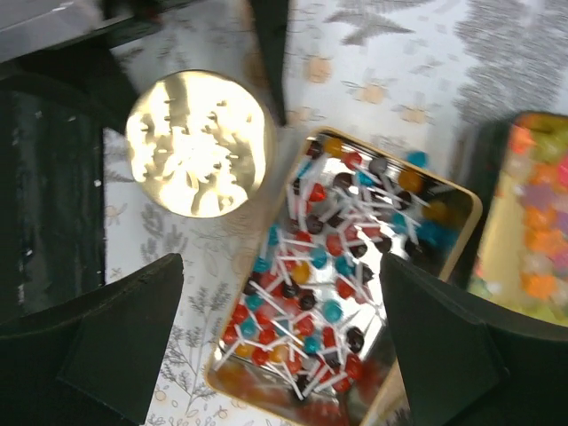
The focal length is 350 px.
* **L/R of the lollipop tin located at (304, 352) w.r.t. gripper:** right
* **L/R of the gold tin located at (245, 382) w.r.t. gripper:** left
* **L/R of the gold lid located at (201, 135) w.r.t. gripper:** left
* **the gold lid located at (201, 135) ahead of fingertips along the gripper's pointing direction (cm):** 7.7
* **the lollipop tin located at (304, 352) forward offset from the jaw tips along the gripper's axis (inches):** 0.4
